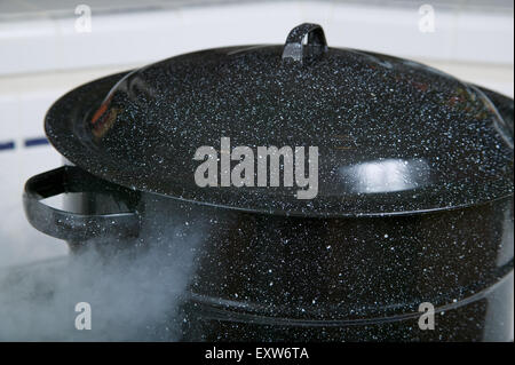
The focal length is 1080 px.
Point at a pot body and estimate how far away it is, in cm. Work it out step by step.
Location: (330, 271)
Opposite edges: (72, 247), (512, 285)
Size in pixels = sqrt((512 - 72)**2 + (285 - 247)**2) = 442 px
Actual size ~ 31.3 cm
Distance from the camera = focal length * actual size / size in pixels = 1080 * 31.3 / 442 = 76.5 cm
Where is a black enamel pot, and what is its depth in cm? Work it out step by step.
Location: (282, 240)
Opposite edges: (48, 137), (512, 230)
Size in pixels = sqrt((512 - 48)**2 + (230 - 137)**2) = 473 px
Actual size ~ 34.2 cm
Distance from the camera = focal length * actual size / size in pixels = 1080 * 34.2 / 473 = 78.1 cm
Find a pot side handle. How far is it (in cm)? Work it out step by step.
Location: (74, 220)
Opposite edges: (24, 193), (139, 222)
Size in pixels = sqrt((139 - 24)**2 + (222 - 193)**2) = 119 px
Actual size ~ 8.5 cm
Distance from the camera = focal length * actual size / size in pixels = 1080 * 8.5 / 119 = 77.1 cm
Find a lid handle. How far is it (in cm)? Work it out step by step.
Location: (310, 46)
Opposite edges: (283, 55), (323, 32)
Size in pixels = sqrt((323 - 283)**2 + (55 - 32)**2) = 46 px
Actual size ~ 3.6 cm
Distance from the camera = focal length * actual size / size in pixels = 1080 * 3.6 / 46 = 84.5 cm
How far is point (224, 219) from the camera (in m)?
0.750
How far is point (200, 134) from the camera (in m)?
0.787
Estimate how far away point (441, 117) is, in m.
0.822
